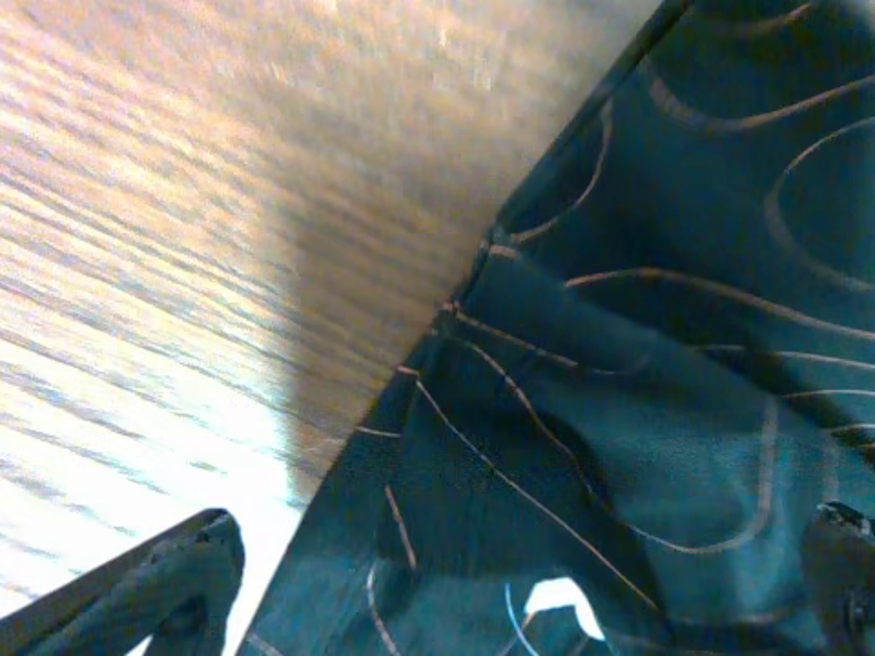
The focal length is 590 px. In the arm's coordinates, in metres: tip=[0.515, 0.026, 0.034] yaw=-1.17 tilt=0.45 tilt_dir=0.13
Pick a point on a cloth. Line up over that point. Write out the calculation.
Cloth: pixel (768, 325)
Going straight down, the gripper lands at: (496, 475)
Gap right in the picture ≈ 0.065 m
Gap up in the picture ≈ 0.035 m
Picture right, in the arm's axes = (cos(yaw), sin(yaw)) = (cos(-1.17), sin(-1.17)) = (0.390, -0.921)
Picture up, in the arm's axes = (-sin(yaw), cos(yaw)) = (0.921, 0.390)
Move = gap right × picture right + gap up × picture up = 0.065 × (0.390, -0.921) + 0.035 × (0.921, 0.390) = (0.058, -0.046) m
Target = tip + move = (0.515, 0.026) + (0.058, -0.046) = (0.573, -0.020) m
Distance to move = √(0.058² + (-0.046)²) = 0.074 m
Already lined up (within 0.02 m)? 0.074 ≥ 0.02, so no
